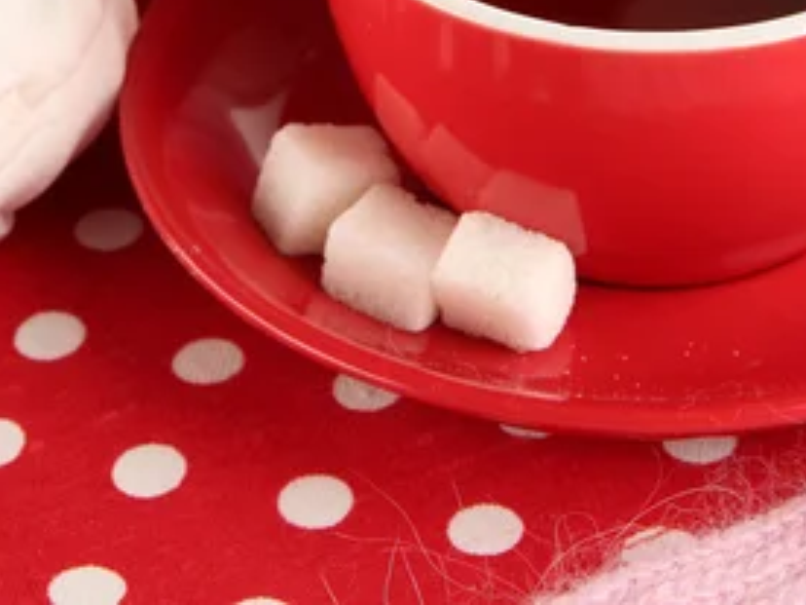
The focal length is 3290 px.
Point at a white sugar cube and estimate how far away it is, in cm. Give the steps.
Location: (316, 182)
Edges: (261, 226), (378, 132)
Span in pixels = √((378 - 261)² + (226 - 132)²) = 150 px
Physical span ≈ 2.0 cm
Distance from the camera = focal length × physical span / span in pixels = 3290 × 2.0 / 150 = 43.9 cm
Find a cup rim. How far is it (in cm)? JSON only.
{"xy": [655, 39], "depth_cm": 41.1}
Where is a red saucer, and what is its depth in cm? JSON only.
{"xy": [655, 346], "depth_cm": 43.5}
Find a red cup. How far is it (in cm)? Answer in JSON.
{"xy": [702, 94], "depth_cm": 41.4}
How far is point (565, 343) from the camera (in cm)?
43.4
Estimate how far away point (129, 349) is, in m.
0.448
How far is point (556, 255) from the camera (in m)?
0.434
